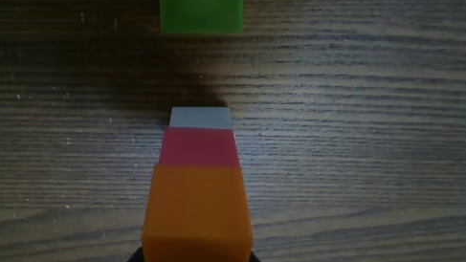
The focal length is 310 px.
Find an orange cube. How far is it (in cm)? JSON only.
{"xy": [195, 233], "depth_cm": 7.4}
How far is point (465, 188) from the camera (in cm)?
16.2
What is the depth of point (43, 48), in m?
0.13
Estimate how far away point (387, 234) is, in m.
0.18
